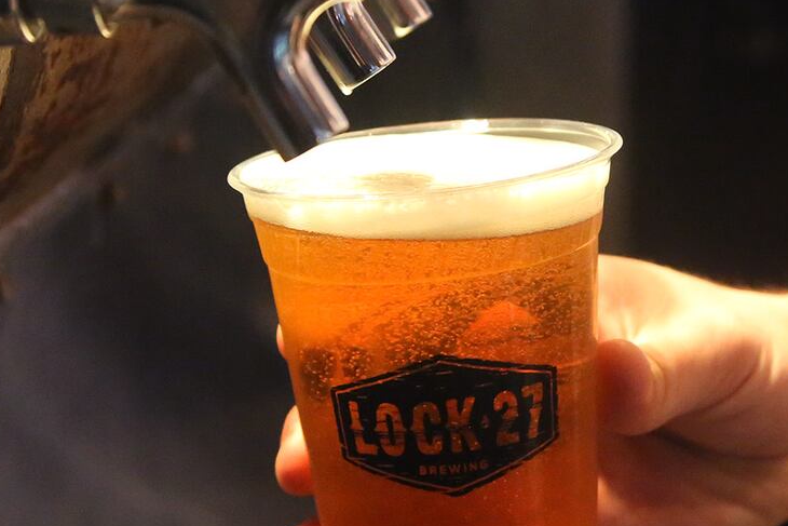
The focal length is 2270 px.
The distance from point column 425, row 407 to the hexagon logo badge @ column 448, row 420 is 6 mm.
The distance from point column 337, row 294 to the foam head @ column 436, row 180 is 36 mm.
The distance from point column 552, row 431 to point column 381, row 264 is 63 mm.
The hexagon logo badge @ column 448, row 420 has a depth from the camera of 542 mm.
